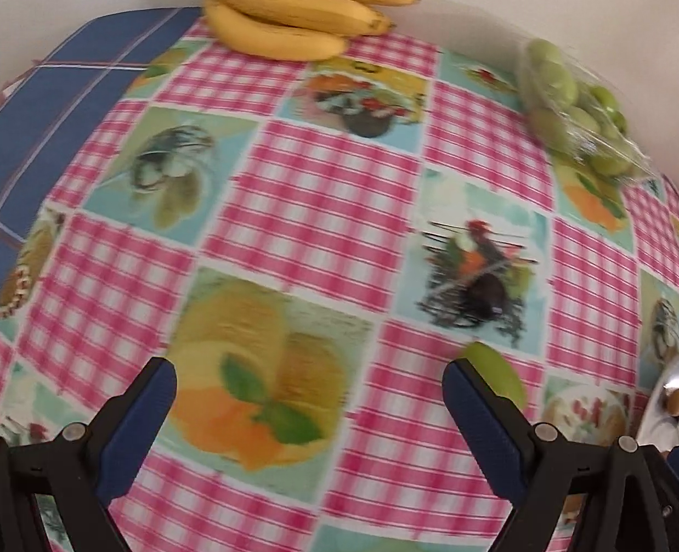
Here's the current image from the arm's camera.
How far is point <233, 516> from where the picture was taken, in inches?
Roughly 5.9 inches.

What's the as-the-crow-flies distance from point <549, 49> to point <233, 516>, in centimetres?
Estimated: 46.1 centimetres.

